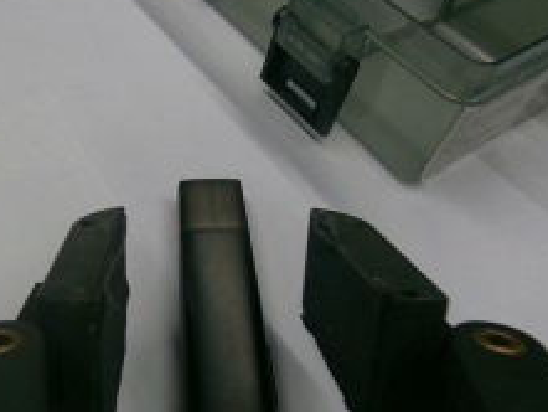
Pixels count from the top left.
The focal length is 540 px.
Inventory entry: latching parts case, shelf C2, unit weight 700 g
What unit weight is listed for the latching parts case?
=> 700 g
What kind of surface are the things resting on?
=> They are resting on a plain, smooth, whitish surface.
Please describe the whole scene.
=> Two black gripper fingers reach in from the bottom of the view, with a long, dark, slightly see-through object between them. Behind it, at the upper right, is part of a tinted clear case with a black latch. Everything is set against a plain pale background.
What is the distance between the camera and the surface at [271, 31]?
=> 16.3 cm.
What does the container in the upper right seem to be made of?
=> It seems to be made of see-through, greenish-grey plastic.
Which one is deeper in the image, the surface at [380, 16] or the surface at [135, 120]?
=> The surface at [135, 120].
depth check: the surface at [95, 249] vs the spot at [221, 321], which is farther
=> The spot at [221, 321].
